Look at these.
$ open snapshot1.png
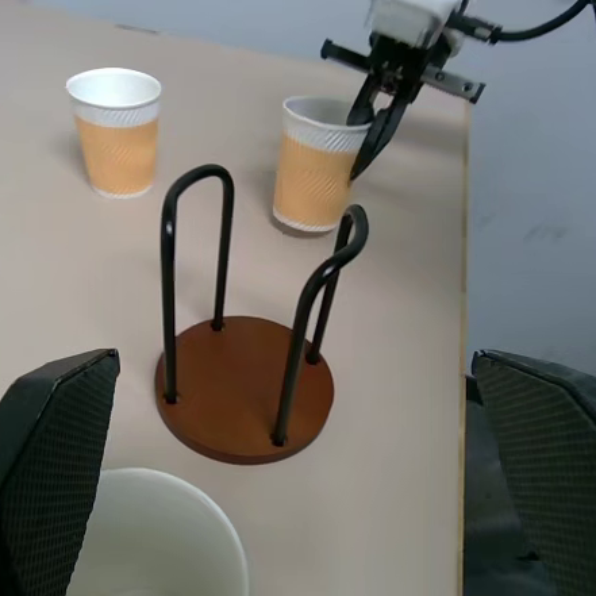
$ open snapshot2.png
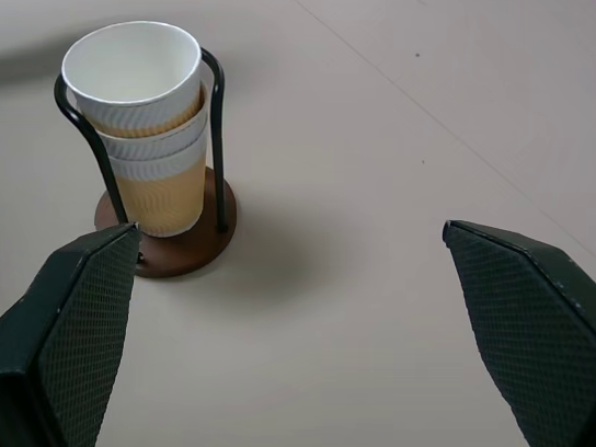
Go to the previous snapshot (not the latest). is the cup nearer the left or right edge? Left
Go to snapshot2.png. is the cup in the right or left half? Left
